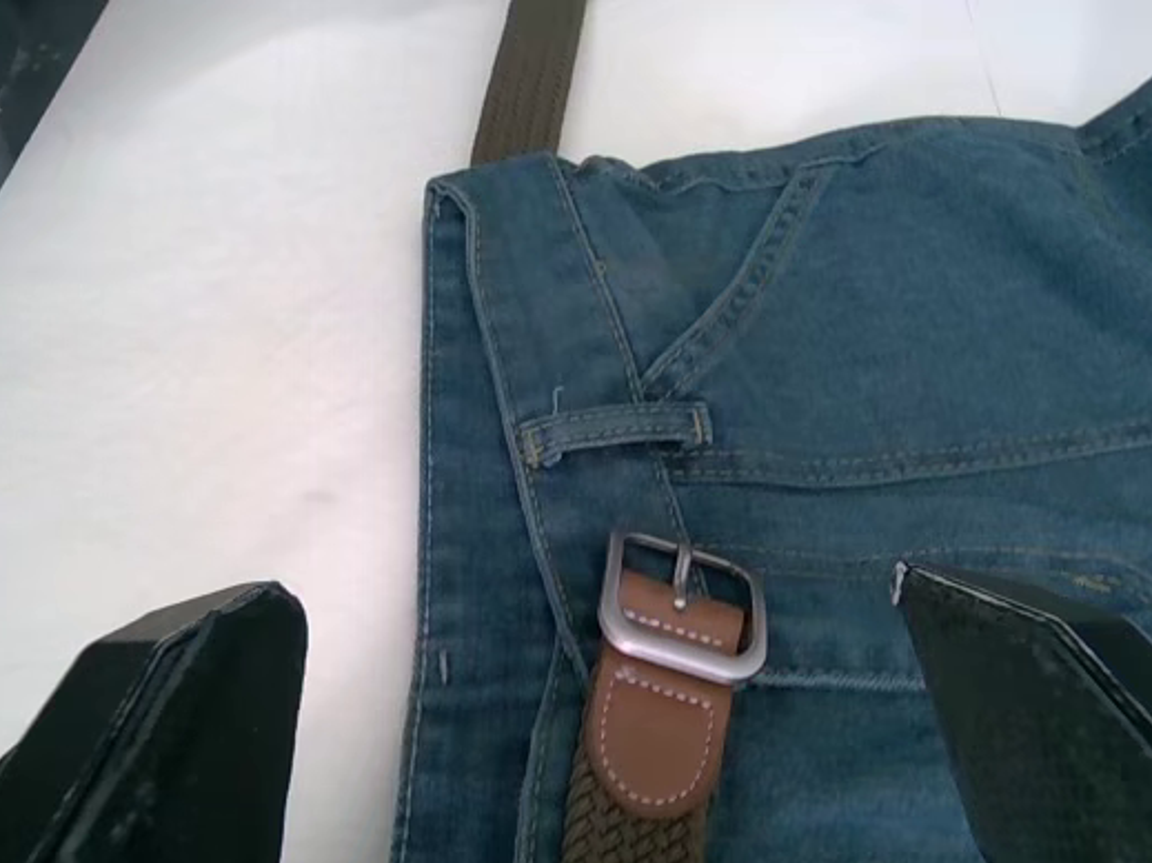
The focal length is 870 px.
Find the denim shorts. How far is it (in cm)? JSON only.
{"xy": [948, 342], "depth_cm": 28.0}
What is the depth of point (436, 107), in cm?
34.2
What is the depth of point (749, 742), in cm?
19.5
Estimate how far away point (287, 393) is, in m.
0.262
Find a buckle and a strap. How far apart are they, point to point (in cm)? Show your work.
Buckle: at (658, 648), depth ≈ 18.4 cm
Strap: at (524, 100), depth ≈ 33.3 cm
Offset in the image plane ≈ 19.3 cm
Depth offset = 33.3 - 18.4 = 14.9 cm
Distance = √(offset in the image plane² + depth offset²) = √(19.3² + 14.9²) = 24.4 cm
